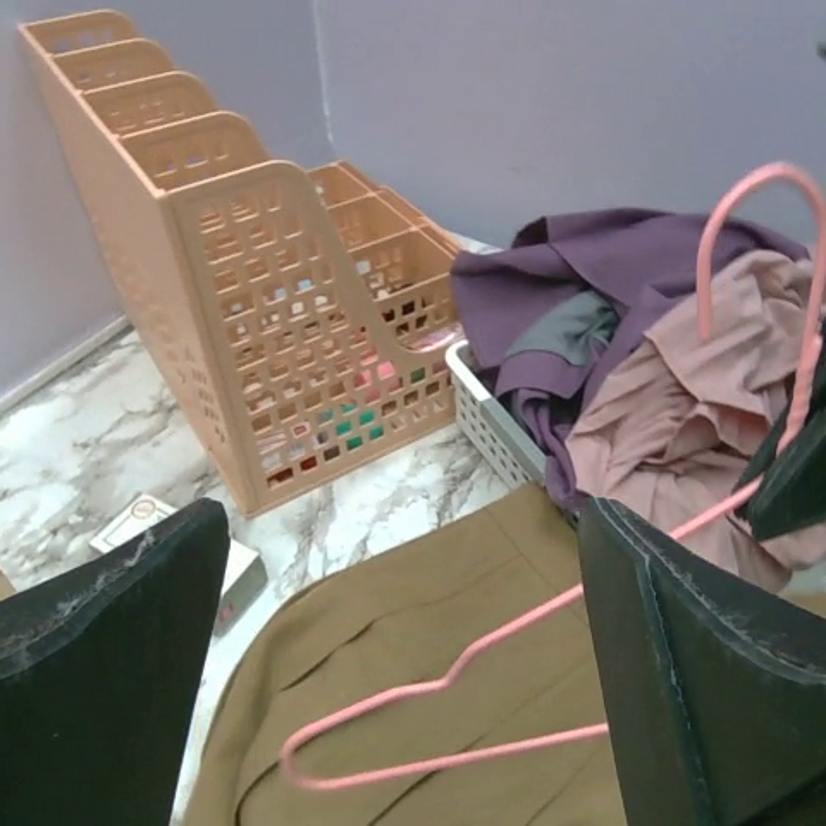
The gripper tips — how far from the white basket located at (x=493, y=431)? 17.1 inches
